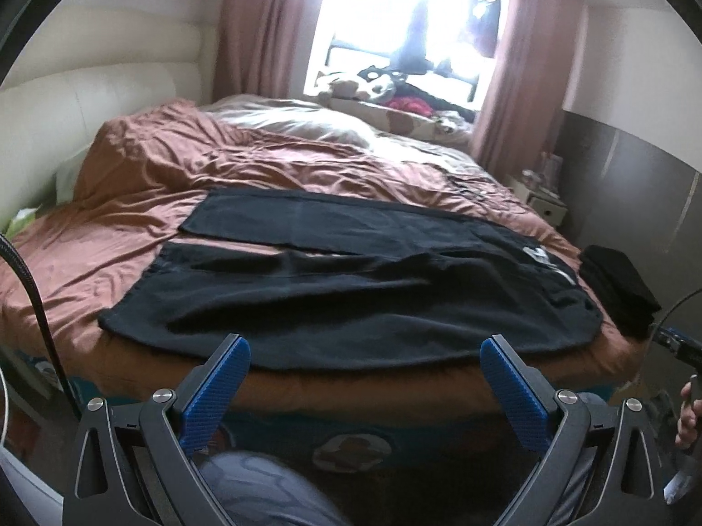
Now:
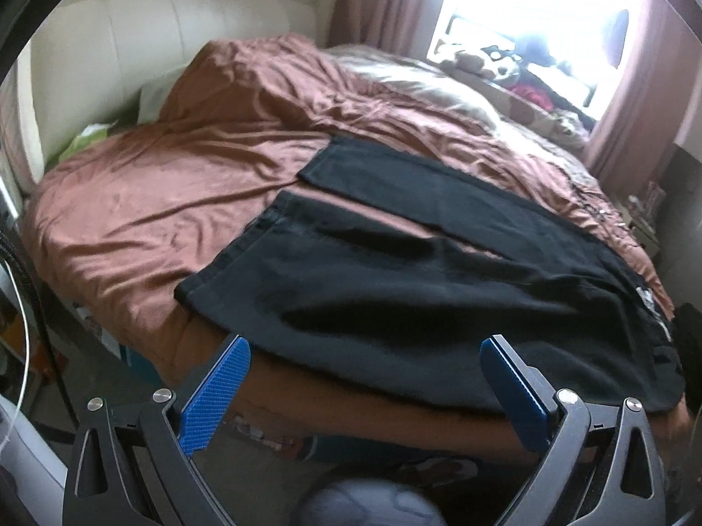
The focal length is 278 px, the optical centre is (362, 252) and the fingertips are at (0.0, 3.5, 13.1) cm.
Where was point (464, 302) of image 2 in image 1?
[298, 293]
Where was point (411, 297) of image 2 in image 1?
[255, 298]
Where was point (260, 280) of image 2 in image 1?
[151, 306]
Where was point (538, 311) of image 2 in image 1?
[380, 289]
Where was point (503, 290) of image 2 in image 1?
[341, 280]
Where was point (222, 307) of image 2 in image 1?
[128, 326]
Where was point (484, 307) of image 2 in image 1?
[318, 295]
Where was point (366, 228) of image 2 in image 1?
[226, 257]
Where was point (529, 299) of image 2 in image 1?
[371, 281]
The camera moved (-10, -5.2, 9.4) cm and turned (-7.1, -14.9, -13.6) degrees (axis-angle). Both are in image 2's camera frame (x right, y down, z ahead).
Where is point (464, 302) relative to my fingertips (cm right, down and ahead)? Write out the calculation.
In image 1: (298, 293)
Lens distortion: too large to triangulate
Depth by eye ≈ 27.2 cm
Right of the camera ≈ 10.6 cm
Down from the camera ≈ 5.2 cm
Offset = (right, down, depth) − fingertips = (10.6, 5.2, 27.2) − (0.0, 3.5, 13.1) = (10.6, 1.7, 14.1) cm
Would the fingertips close on that exact spot? no
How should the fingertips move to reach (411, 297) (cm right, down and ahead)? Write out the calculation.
In image 1: (255, 298)
Lens distortion: too large to triangulate
Depth by eye ≈ 26.6 cm
Right of the camera = (x − centre x) × depth / focal length = (411 − 362) × 26.6 / 278 = 4.7 cm
Down from the camera = (y − centre y) × depth / focal length = (297 − 252) × 26.6 / 278 = 4.3 cm
Offset = (right, down, depth) − fingertips = (4.7, 4.3, 26.6) − (0.0, 3.5, 13.1) = (4.7, 0.8, 13.5) cm
Would the fingertips close on that exact spot? no
